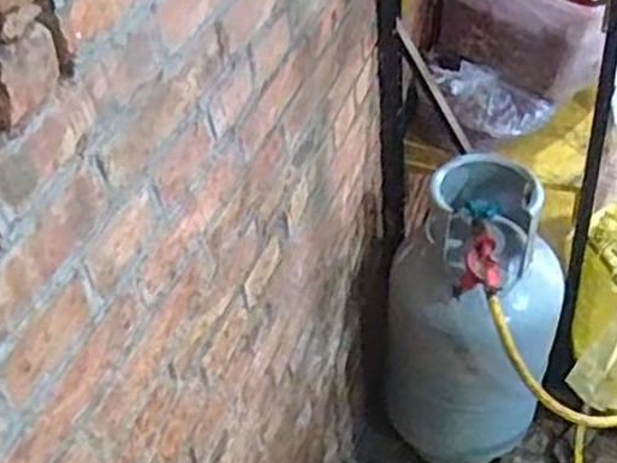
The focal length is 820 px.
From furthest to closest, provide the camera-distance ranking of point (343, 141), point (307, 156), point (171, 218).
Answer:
1. point (343, 141)
2. point (307, 156)
3. point (171, 218)

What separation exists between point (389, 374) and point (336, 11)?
83.5 cm

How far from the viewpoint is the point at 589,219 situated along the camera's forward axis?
1.67 m

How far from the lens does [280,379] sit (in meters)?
1.21

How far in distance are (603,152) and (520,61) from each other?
28.8 centimetres

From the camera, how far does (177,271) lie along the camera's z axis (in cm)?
81.9

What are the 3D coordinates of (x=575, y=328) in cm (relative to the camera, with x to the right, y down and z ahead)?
(55.6, 20.3, 168.7)

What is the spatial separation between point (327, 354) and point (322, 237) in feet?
0.74

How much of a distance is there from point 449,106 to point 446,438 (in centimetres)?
68.9

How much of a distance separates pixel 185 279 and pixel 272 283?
0.904ft

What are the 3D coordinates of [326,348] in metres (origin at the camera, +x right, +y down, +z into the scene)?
(0.031, 0.201, 1.412)

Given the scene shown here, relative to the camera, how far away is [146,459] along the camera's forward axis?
2.643 ft

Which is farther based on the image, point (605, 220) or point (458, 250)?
point (605, 220)

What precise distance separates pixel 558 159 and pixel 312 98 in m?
0.68

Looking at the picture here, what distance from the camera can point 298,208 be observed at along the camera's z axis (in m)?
1.17

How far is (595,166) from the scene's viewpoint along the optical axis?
1721 millimetres

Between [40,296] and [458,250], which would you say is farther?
[458,250]

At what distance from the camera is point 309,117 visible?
3.870 feet

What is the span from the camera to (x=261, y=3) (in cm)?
94.2

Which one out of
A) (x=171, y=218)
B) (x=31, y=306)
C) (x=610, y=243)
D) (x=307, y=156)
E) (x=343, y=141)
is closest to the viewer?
(x=31, y=306)

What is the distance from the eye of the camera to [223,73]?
34.36 inches

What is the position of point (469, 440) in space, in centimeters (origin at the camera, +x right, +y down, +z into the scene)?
(33.4, 43.3, 168.4)

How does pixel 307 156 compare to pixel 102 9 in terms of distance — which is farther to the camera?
pixel 307 156
